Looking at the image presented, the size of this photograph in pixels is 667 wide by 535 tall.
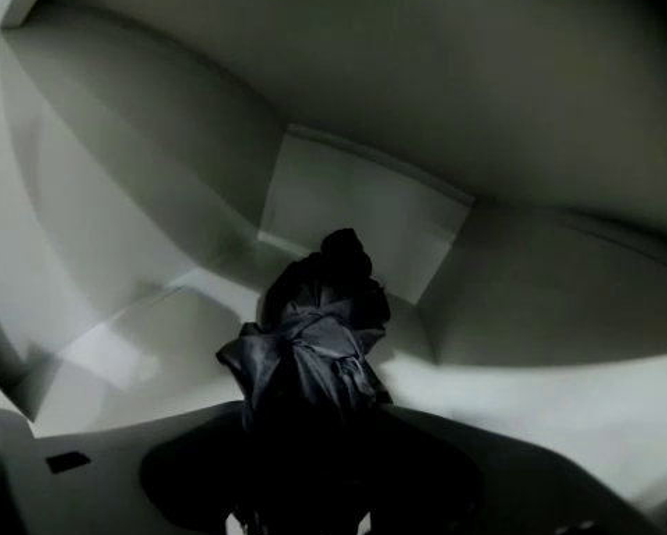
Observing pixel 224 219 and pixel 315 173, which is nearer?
pixel 224 219

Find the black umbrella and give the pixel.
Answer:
[307, 336]

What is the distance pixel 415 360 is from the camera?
0.237 meters

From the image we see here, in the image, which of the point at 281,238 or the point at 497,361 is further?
the point at 281,238

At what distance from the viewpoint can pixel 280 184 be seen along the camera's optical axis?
1.073 ft

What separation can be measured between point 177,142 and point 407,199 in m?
0.291

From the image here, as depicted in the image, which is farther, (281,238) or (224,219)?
(281,238)

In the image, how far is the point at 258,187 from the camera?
0.299 metres

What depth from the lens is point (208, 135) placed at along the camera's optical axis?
16.4 centimetres

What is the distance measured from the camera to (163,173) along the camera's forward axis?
134 mm

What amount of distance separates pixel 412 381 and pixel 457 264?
0.177 meters

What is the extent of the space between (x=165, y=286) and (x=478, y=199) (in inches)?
16.61

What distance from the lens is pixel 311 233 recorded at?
345mm

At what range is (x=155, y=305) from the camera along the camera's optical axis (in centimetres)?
14.8

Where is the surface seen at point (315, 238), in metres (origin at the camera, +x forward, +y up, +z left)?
(0.347, 0.048, 0.029)

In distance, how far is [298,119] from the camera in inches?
10.22

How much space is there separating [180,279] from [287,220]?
0.645ft

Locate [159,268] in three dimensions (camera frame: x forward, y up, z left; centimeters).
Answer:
(16.3, 0.4, 16.5)
